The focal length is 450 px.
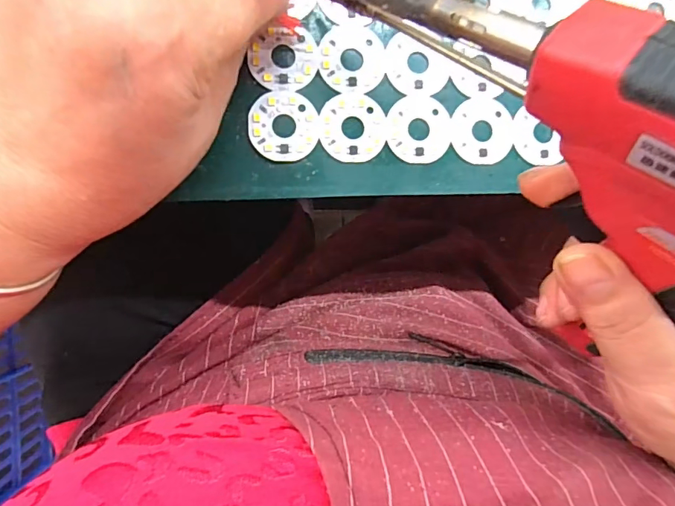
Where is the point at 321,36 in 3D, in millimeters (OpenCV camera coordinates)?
(-7, -97, 203)

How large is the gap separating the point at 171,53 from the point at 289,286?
0.20 metres

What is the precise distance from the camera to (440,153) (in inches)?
8.29

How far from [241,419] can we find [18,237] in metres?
0.10

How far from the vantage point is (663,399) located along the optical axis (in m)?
0.15

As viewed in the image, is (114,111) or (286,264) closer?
(114,111)

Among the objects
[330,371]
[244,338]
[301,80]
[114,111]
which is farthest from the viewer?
[244,338]

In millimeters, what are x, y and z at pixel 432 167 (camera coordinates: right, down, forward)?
(44, -40, 211)

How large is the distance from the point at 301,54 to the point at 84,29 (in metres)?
0.10

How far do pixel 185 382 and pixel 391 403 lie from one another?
127 mm

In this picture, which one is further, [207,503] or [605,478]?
[605,478]

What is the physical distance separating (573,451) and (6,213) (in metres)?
0.22

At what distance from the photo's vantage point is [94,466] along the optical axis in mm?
158

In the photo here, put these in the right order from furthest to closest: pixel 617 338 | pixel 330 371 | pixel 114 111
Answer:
pixel 330 371 → pixel 617 338 → pixel 114 111

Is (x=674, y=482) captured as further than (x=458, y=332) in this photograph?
No

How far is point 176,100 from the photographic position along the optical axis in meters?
0.14

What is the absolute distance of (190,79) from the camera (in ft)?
0.45

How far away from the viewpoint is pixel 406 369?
0.757ft

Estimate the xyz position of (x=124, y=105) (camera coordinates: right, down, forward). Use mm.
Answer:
(-60, -42, 130)

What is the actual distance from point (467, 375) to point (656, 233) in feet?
0.43

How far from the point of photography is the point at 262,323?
27.7cm

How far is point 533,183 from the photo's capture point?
6.67 inches

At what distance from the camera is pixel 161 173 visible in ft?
0.52
